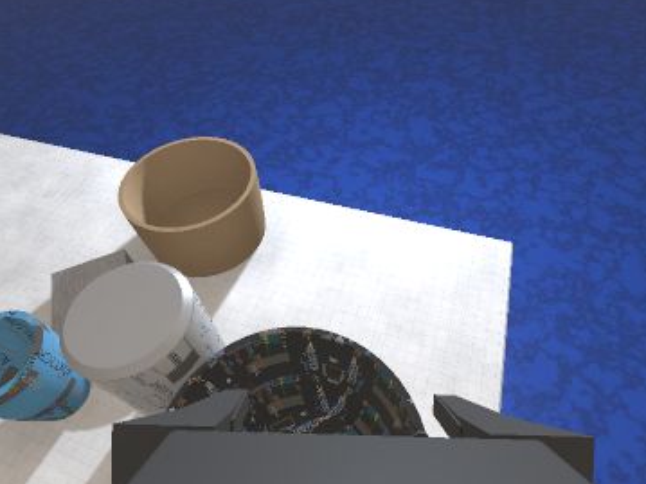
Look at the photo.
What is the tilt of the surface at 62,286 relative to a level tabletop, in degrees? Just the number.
0
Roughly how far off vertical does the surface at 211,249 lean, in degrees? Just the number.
2
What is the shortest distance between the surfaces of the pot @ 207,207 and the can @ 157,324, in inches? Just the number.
2.6
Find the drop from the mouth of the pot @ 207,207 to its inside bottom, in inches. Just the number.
2.4
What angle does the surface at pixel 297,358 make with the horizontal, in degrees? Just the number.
87
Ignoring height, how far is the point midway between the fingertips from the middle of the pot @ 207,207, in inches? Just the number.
9.4
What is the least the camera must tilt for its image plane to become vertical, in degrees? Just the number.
51
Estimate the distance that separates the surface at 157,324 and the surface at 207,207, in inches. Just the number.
8.9
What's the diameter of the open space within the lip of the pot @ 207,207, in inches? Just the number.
4.3
